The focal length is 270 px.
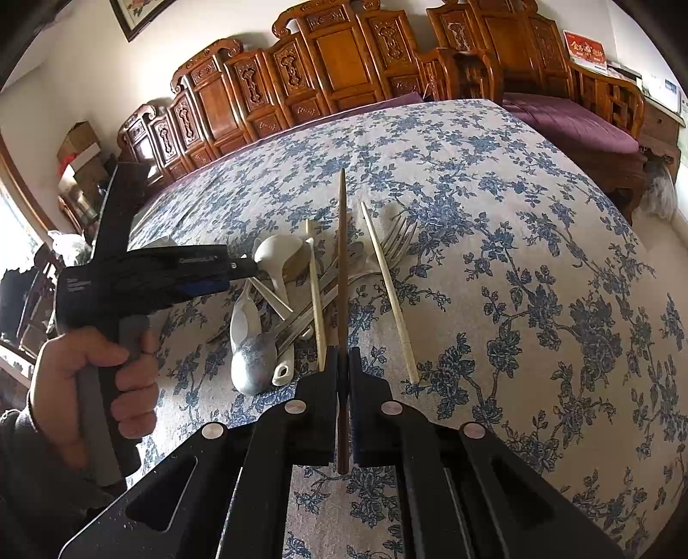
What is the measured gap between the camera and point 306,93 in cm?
99.2

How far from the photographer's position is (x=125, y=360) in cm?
12.3

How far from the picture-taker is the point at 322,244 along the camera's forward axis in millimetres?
264

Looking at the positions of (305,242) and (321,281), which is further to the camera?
(305,242)

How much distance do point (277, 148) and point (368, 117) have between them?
0.22 metres

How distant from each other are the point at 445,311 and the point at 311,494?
151 millimetres

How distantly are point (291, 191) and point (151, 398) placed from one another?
12.66 inches

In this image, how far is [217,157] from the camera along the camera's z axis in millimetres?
1262

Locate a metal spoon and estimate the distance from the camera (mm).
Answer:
[253, 366], 181 mm

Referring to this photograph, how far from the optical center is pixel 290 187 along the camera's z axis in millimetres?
373

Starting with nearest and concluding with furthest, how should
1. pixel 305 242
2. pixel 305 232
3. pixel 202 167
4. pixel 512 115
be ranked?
pixel 305 242 < pixel 305 232 < pixel 512 115 < pixel 202 167

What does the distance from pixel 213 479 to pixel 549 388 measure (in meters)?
0.17

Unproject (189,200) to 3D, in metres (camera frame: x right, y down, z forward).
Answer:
(-0.377, -0.223, 0.549)

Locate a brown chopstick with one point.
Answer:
[342,258]

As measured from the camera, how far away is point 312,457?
6.4cm

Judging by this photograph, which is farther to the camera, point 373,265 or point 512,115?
point 512,115

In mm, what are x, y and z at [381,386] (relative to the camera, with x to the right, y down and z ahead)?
(14, 34, 89)

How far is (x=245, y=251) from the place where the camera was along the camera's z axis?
30.4cm

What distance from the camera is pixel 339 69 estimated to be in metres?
0.89
